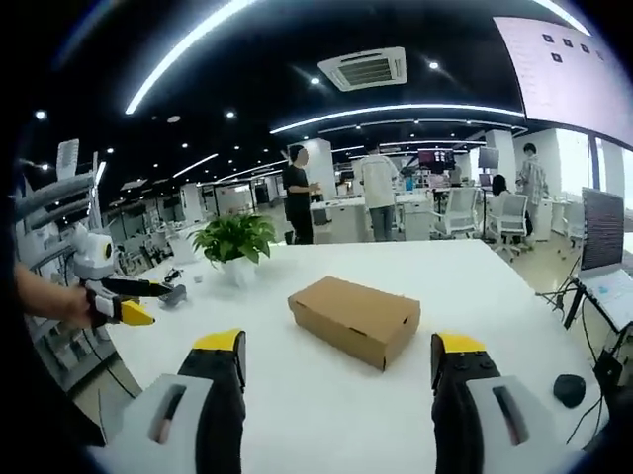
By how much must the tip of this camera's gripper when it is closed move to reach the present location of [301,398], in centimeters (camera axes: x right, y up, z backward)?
(-6.9, -24.1, -17.9)

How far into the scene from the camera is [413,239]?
313.2cm

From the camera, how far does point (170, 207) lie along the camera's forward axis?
5282mm

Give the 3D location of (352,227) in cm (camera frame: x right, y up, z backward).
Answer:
(33.7, 22.4, -340.3)

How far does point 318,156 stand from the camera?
565.4 cm

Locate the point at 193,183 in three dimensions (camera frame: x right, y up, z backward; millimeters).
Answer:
(-4677, 1963, -5693)

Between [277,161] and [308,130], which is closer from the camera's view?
[308,130]

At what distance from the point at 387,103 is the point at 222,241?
4067mm

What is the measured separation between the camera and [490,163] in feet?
8.386

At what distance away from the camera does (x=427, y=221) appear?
117.72 inches

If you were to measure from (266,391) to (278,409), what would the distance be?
0.054 m

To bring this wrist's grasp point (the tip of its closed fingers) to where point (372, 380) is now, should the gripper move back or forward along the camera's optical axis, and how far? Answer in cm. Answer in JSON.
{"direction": "forward", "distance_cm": 20.6}

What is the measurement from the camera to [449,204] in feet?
6.908

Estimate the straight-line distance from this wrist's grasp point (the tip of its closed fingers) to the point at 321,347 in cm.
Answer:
38.1

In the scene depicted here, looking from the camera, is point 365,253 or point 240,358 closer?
point 240,358

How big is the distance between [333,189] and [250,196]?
2509mm

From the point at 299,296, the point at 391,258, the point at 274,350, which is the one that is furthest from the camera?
the point at 391,258

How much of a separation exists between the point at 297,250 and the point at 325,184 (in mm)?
4893

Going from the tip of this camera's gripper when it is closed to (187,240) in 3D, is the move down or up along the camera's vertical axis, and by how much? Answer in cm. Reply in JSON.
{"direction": "up", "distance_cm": 6.1}

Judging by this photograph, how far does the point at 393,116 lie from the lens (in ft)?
14.308

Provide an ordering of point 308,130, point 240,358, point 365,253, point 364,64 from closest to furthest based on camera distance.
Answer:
point 240,358, point 365,253, point 364,64, point 308,130

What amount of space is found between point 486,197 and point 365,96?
2865mm

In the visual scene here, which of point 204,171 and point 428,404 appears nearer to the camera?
point 428,404

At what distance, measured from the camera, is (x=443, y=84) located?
241.3 centimetres

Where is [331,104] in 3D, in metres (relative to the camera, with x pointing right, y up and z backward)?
(-0.004, 2.567, -3.285)

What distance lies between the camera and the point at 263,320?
578 millimetres

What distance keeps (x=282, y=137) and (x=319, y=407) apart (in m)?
5.740
